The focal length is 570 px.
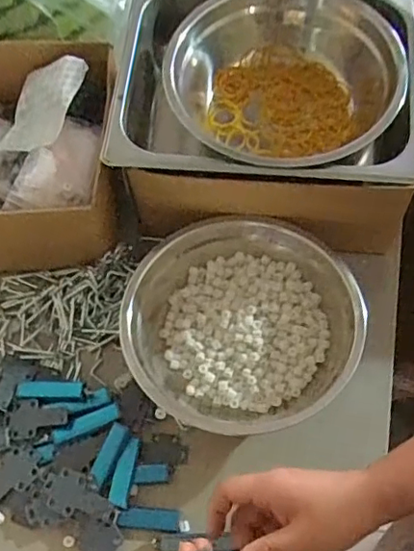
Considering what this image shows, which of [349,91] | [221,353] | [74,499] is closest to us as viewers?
[74,499]

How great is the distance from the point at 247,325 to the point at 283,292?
5.6 cm

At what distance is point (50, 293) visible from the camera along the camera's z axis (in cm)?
66.7

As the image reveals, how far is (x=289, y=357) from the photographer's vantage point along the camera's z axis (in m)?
0.622

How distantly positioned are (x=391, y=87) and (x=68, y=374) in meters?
0.469

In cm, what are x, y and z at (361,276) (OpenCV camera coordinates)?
(19.2, 0.5, 70.2)

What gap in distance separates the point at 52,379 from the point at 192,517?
0.717 ft

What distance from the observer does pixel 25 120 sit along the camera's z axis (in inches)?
28.83

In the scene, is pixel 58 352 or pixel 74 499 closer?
pixel 74 499

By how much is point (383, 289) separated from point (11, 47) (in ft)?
1.781

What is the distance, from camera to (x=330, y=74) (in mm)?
708

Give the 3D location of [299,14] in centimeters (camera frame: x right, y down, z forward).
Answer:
(10.6, -29.0, 68.3)

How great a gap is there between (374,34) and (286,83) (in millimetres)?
108

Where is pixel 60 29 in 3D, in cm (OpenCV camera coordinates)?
(-18.6, -30.7, 77.6)

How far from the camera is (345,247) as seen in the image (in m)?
0.683

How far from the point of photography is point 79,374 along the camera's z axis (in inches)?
25.29

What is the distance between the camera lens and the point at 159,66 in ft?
2.416

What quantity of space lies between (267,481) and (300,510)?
3.2cm

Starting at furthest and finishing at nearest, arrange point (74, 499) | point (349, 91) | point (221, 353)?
point (349, 91)
point (221, 353)
point (74, 499)

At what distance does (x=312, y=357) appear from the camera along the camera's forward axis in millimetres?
618

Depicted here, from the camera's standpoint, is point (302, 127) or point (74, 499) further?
point (302, 127)

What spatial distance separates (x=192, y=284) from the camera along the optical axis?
0.673m
